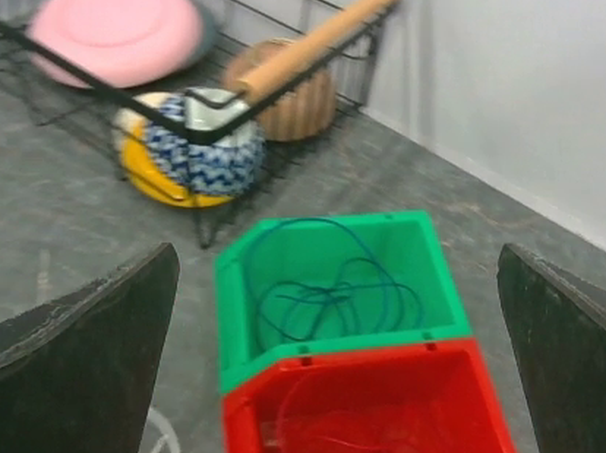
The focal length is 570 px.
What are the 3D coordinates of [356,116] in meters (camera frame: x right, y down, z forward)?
(0.065, -0.134, 0.683)

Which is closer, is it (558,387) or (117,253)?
(558,387)

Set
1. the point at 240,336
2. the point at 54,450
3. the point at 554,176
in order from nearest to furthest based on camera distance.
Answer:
the point at 54,450
the point at 240,336
the point at 554,176

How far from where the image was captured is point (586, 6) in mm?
473

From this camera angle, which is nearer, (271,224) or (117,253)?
(271,224)

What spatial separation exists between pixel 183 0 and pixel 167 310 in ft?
2.048

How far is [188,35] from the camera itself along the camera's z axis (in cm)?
66.1

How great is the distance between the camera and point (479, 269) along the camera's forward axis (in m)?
0.549

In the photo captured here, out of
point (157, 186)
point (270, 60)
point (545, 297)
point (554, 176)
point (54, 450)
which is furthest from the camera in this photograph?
point (554, 176)

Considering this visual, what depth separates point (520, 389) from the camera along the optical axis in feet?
1.550

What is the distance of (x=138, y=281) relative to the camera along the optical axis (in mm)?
127

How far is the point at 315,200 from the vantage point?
0.588 meters

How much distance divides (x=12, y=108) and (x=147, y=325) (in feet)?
1.948

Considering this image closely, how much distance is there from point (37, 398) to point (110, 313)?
2.6 cm

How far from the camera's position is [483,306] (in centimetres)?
52.3

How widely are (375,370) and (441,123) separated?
34.2 cm

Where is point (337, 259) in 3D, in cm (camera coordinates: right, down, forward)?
(3.1, 2.8, 50.3)

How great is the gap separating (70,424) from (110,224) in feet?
1.544

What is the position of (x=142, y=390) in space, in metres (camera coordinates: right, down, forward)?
(-0.035, 0.036, 0.130)

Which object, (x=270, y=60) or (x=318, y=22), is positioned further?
(x=318, y=22)

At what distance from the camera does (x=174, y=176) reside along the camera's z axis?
51.1cm

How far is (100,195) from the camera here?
1.861 feet

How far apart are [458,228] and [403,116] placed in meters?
0.165
